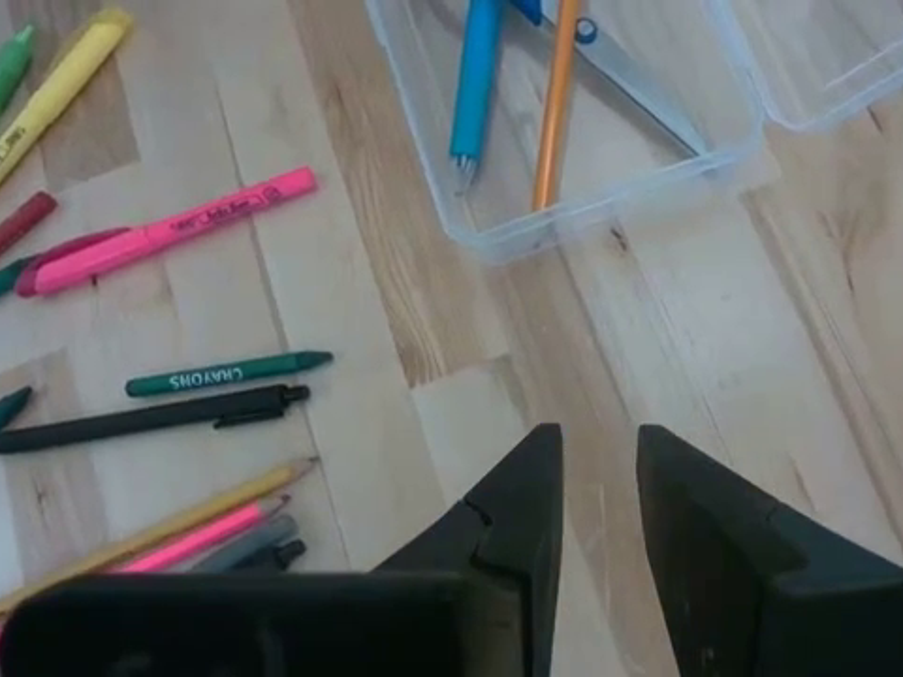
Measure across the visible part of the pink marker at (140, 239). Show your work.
True span ≈ 13.7 cm
Edges: (20, 282), (314, 178)
Span in pixels = √((314 − 20)² + (282 − 178)²) = 312 px
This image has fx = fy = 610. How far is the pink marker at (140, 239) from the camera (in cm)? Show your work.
Depth = focal length × true span / span in pixels = 610 × 13.7 / 312 = 26.8 cm
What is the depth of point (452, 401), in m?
0.249
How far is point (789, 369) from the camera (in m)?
0.239
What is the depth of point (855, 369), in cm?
23.7
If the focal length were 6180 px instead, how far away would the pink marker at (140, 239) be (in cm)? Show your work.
Depth = focal length × true span / span in pixels = 6180 × 13.7 / 312 = 271.4 cm
